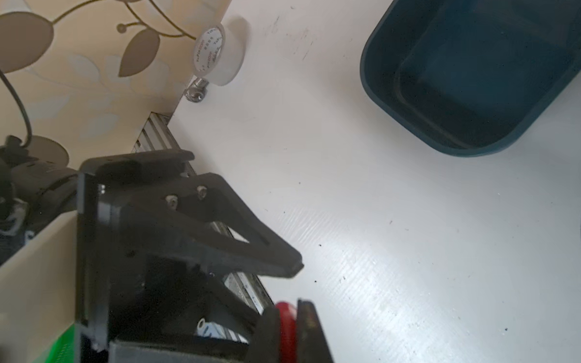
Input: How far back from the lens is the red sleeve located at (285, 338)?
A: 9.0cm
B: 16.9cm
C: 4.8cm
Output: A: 9.0cm
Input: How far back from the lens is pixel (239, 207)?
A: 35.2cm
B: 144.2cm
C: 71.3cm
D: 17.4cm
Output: D: 17.4cm
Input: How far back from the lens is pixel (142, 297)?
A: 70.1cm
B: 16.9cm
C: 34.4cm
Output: B: 16.9cm
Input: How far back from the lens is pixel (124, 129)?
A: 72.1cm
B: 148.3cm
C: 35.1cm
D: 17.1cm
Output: A: 72.1cm
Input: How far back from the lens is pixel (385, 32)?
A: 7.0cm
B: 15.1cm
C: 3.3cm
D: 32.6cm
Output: D: 32.6cm
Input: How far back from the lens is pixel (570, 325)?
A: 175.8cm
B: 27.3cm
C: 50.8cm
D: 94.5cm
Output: B: 27.3cm
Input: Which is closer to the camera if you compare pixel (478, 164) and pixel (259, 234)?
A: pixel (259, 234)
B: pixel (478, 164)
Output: A: pixel (259, 234)
